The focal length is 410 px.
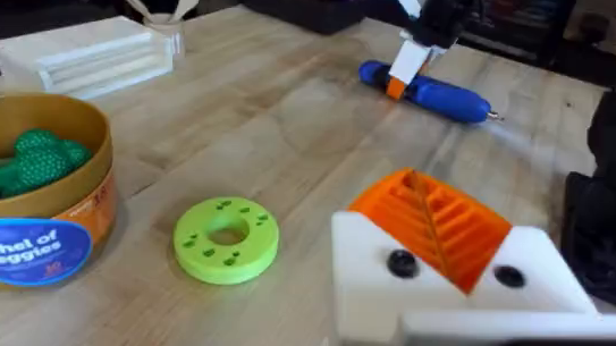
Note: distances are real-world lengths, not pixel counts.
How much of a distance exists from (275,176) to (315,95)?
21.3cm

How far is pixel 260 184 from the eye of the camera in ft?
1.450

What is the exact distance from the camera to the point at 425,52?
0.566 m

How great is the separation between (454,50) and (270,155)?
0.572 meters

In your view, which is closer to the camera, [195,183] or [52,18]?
[195,183]

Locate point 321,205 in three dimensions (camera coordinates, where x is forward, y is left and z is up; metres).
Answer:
(0.425, -0.014, -0.034)

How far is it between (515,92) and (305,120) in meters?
0.414

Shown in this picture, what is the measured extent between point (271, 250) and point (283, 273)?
0.89 inches

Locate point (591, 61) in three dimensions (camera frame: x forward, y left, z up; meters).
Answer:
(1.590, -1.101, 0.432)

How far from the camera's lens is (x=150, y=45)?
0.601m

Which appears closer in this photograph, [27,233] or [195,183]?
[27,233]

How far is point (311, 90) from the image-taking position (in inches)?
25.05

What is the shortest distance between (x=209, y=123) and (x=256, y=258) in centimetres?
24.6

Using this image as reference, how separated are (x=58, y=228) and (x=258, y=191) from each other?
0.193m

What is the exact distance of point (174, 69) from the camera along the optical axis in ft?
2.075

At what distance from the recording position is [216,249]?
339 mm

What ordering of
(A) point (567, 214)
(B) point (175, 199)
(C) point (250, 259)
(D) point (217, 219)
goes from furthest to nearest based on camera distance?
(A) point (567, 214), (B) point (175, 199), (D) point (217, 219), (C) point (250, 259)

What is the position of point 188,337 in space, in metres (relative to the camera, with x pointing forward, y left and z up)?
(0.297, 0.085, -0.117)

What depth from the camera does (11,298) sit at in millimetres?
305

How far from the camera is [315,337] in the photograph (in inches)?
12.19

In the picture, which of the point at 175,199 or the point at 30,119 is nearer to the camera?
the point at 30,119

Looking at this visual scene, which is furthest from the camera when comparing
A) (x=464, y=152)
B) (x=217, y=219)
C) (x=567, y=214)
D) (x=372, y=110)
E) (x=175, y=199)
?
(x=372, y=110)

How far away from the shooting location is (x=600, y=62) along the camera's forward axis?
158.3cm
